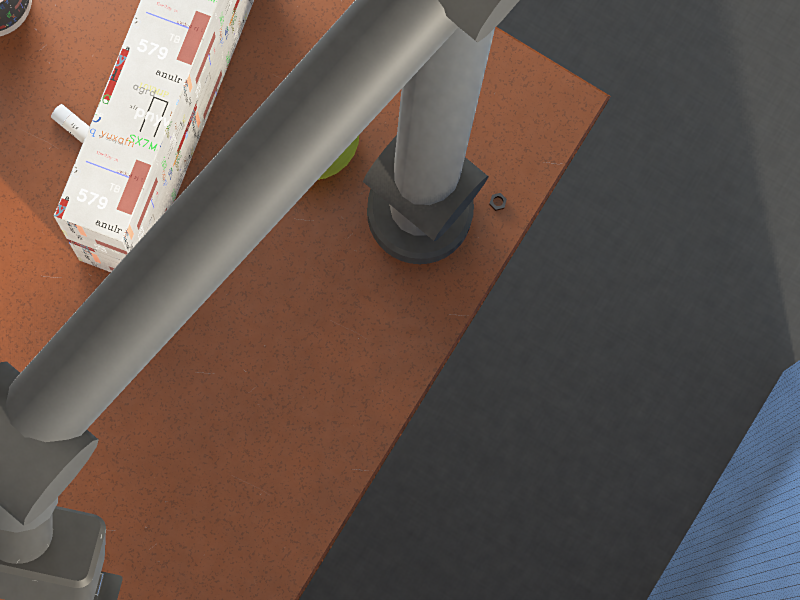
Input: Find which of the point at <37, 55> and the point at <498, 435> lies farther from the camera.
Output: the point at <498, 435>
Input: Find which of the point at <245, 111> and the point at <327, 573> lies farther from the camera.
Output: the point at <327, 573>
Input: The point at <223, 6> — depth?
Output: 196 cm
Input: How far are the point at <223, 6> and the point at <37, 55> from each other?
Output: 23 cm
